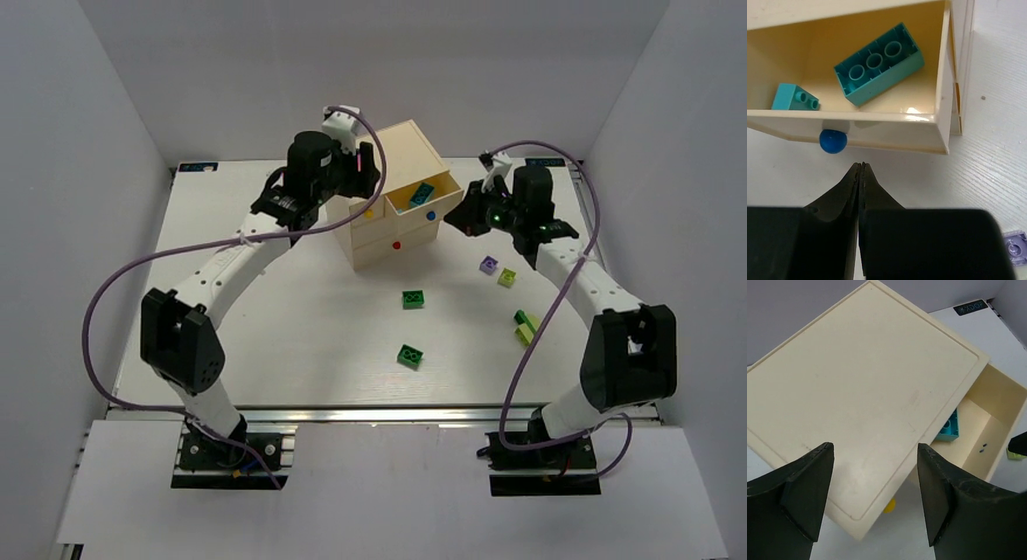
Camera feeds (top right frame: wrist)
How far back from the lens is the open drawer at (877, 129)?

Approx. 5.0 in

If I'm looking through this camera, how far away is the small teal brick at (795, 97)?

Approx. 7.2 in

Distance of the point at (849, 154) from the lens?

Approx. 14.7 in

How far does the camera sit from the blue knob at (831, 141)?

Approx. 5.9 in

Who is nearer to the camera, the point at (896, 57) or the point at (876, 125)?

The point at (876, 125)

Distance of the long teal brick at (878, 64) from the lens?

Approx. 6.9 in

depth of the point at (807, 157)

Approx. 15.7 in

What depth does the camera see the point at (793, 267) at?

Approx. 1.2 in

